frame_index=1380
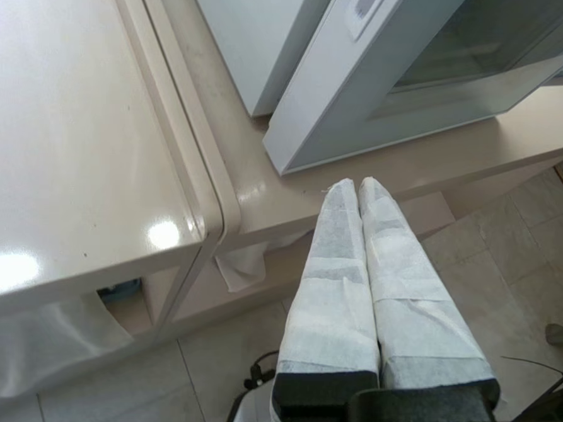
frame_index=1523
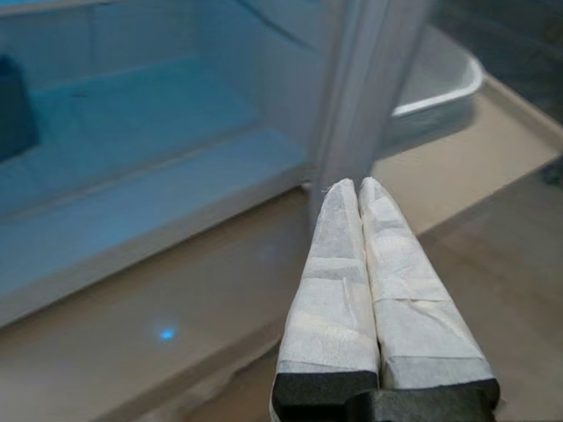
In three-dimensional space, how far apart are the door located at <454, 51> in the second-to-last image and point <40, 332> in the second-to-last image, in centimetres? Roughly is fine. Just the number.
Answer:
67
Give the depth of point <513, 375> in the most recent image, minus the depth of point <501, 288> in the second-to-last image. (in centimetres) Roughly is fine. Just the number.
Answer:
-34
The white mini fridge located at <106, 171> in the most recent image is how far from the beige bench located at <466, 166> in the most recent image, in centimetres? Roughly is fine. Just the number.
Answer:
46
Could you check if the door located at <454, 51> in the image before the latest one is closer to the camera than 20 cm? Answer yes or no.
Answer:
No
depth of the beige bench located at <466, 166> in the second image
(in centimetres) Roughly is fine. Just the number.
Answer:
57
